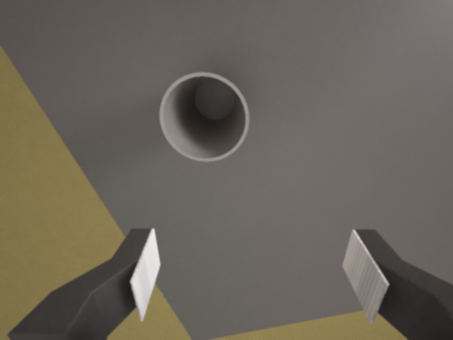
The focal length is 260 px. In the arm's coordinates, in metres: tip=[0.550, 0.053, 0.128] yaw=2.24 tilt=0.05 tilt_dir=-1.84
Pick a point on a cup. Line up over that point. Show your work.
Cup: pixel (204, 117)
Where the gripper would land: (244, 125)
Error right in the picture ≈ -0.050 m
Error up in the picture ≈ 0.013 m
Picture right, in the arm's axes = (cos(yaw), sin(yaw)) = (cos(2.24), sin(2.24)) = (-0.620, 0.784)
Picture up, in the arm's axes = (-sin(yaw), cos(yaw)) = (-0.784, -0.620)
Move = error right * picture right + error up * picture up = -0.050 * (-0.620, 0.784) + 0.013 * (-0.784, -0.620) = (0.021, -0.047) m
Target = tip + move = (0.550, 0.053) + (0.021, -0.047) = (0.571, 0.006) m
Length of the move = sqrt(0.021^2 + (-0.047)^2) = 0.051 m
Lined up already (within 0.02 m)? 0.051 >= 0.02, so no
